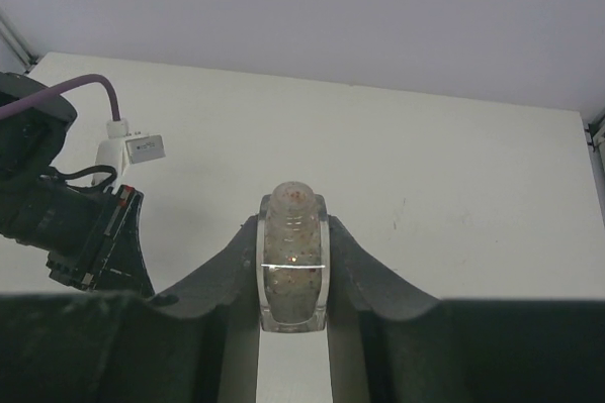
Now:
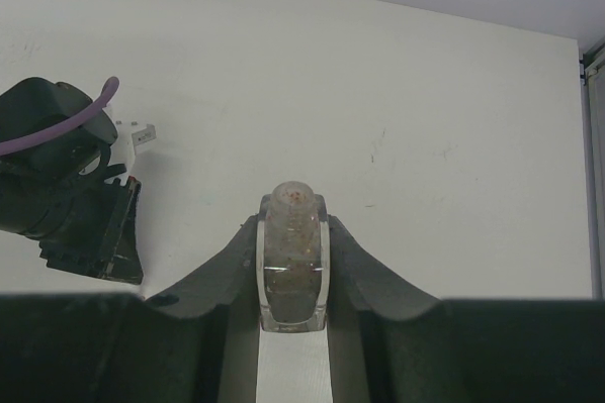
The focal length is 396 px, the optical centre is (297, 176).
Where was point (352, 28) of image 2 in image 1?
[370, 113]
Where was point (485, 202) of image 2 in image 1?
[507, 263]
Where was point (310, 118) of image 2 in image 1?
[335, 191]
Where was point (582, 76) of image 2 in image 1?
[590, 143]
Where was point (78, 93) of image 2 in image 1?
moved
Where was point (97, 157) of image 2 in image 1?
moved
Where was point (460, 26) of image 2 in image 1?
[468, 106]
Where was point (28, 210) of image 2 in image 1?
moved
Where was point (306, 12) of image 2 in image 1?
[329, 102]
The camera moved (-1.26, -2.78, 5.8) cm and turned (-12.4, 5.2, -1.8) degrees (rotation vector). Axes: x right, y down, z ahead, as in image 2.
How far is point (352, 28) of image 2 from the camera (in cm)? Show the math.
In image 1: (370, 113)
Lens distortion: small
Corrected for the turn = (370, 113) rotated by (12.4, -5.2, 1.8) degrees = (340, 24)
Parallax in x = 340 − 352 = -12 px
Pixels from centre = 340 − 297 = 43 px
Depth = (focal length × move right − pixels from centre × move ahead) ÷ parallax = (396 × (-1.26) − 43 × 5.8) ÷ (-12) = (-498.96 − 249.4) ÷ (-12) = -748.36 ÷ (-12) = 62.4 cm
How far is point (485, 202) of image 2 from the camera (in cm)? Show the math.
In image 1: (507, 263)
Lens distortion: small
Corrected for the turn = (507, 263) rotated by (12.4, -5.2, 1.8) degrees = (457, 180)
Parallax in x = 457 − 485 = -28 px
Pixels from centre = 457 − 297 = 160 px
Depth = (focal length × move right − pixels from centre × move ahead) ÷ parallax = (396 × (-1.26) − 160 × 5.8) ÷ (-28) = (-498.96 − 928) ÷ (-28) = -1426.96 ÷ (-28) = 51.0 cm
